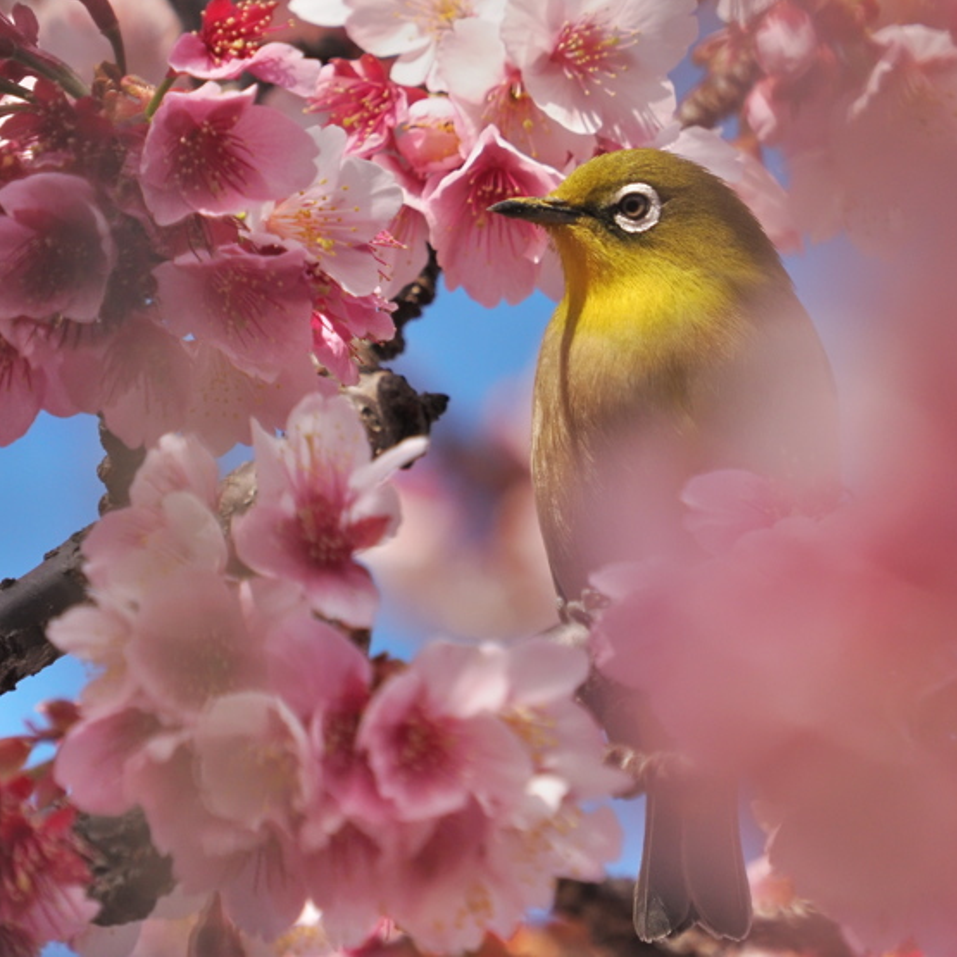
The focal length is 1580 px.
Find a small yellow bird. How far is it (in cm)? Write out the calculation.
Position in the image: (656, 425)
Edge pixels: (649, 149), (678, 933)
Size in the image = sqrt((678 - 649)^2 + (933 - 149)^2) = 785 px
Actual size: about 10.2 cm
Depth = focal length * actual size / size in the image = 1580 * 10.2 / 785 = 20.5 cm
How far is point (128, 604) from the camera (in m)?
0.131
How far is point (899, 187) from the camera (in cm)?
21.4
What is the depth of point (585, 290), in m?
0.215
